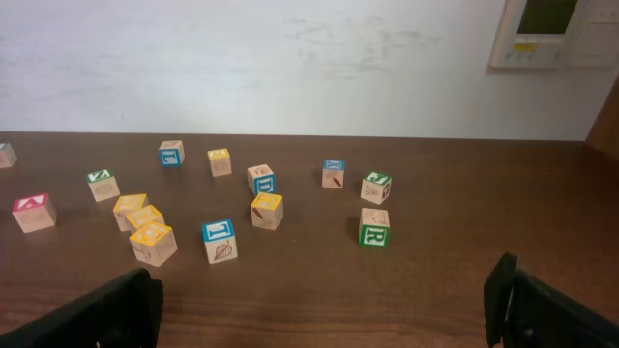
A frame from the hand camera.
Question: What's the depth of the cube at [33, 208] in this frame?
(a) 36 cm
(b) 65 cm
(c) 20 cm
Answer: a

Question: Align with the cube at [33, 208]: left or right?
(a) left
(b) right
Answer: a

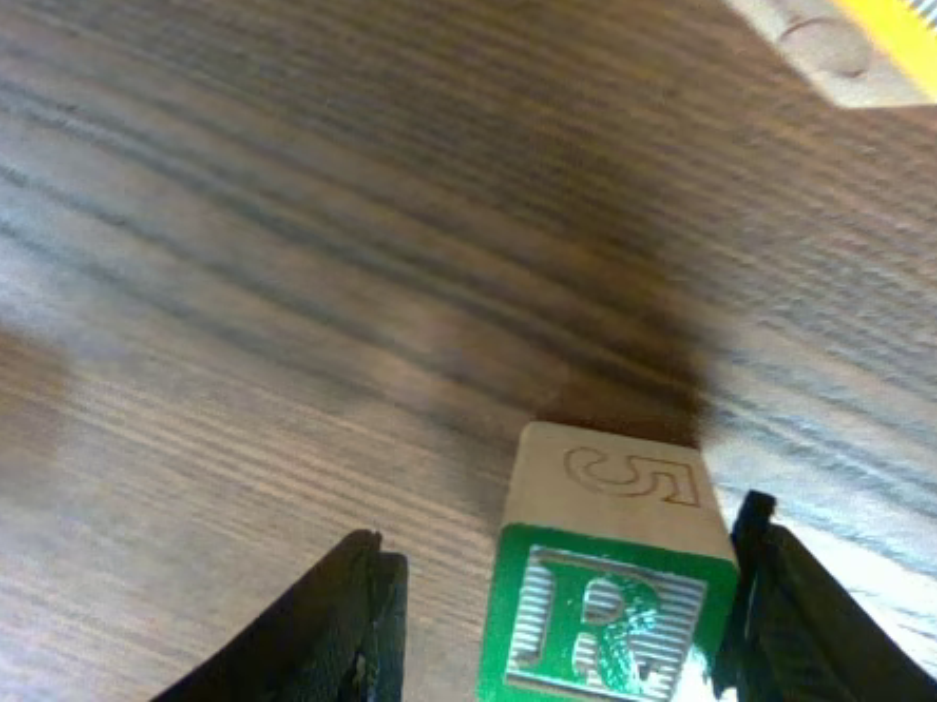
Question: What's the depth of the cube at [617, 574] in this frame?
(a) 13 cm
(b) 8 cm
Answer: b

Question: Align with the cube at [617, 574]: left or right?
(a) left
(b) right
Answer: b

